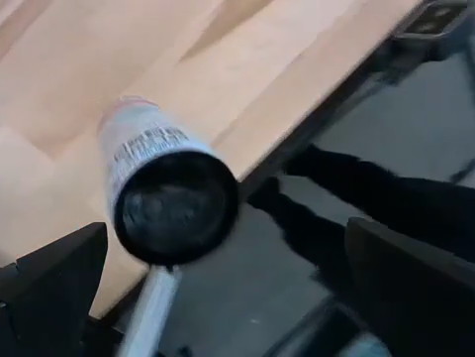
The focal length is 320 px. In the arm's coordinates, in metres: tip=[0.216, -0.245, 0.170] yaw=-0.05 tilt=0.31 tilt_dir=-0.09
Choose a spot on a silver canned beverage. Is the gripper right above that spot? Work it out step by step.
Silver canned beverage: pixel (171, 182)
Going straight down, the gripper lands at: (194, 202)
Offset right in the image ~ -0.009 m
Offset up in the image ~ 0.010 m
Image right, in the arm's axes = (cos(yaw), sin(yaw)) = (cos(-0.05), sin(-0.05)) = (0.999, -0.050)
Image up, in the arm's axes = (-sin(yaw), cos(yaw)) = (0.050, 0.999)
Move = offset right * image right + offset up * image up = -0.009 * (0.999, -0.050) + 0.010 * (0.050, 0.999) = (-0.008, 0.010) m
New position = tip + move = (0.216, -0.245) + (-0.008, 0.010) = (0.208, -0.235) m
Length of the move = sqrt((-0.008)**2 + 0.010**2) = 0.013 m
Lined up (within 0.02 m)? 0.013 < 0.02, so yes
